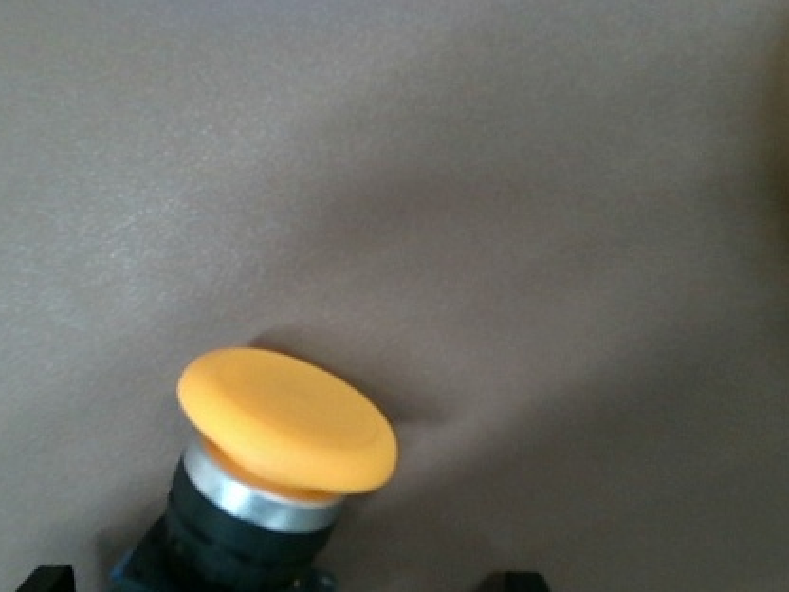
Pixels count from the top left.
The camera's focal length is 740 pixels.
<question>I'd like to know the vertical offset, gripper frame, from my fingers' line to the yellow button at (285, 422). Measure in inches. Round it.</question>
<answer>up 2 inches</answer>
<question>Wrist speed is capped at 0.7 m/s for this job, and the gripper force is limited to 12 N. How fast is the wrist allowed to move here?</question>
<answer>The wrist may move at up to 0.7 m/s.</answer>
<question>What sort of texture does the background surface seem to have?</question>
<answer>Fine, speckled grain with soft shadows</answer>
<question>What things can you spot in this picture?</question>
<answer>There is a yellow mushroom-shaped push button with a silver ring and black body, on a grey-brown surface, with two dark gripper tips at the bottom edge.</answer>
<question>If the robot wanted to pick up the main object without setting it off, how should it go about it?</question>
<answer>Grip the body's sides, don't push the cap</answer>
